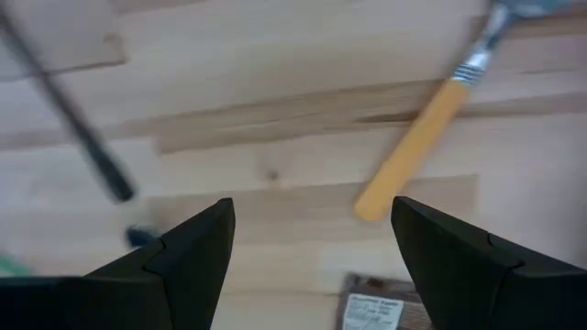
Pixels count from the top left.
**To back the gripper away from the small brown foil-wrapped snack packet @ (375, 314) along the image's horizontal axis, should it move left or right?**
Left.

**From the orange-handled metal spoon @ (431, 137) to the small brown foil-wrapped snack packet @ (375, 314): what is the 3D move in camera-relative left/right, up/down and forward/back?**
Left: 14 mm, down: 129 mm and forward: 60 mm.

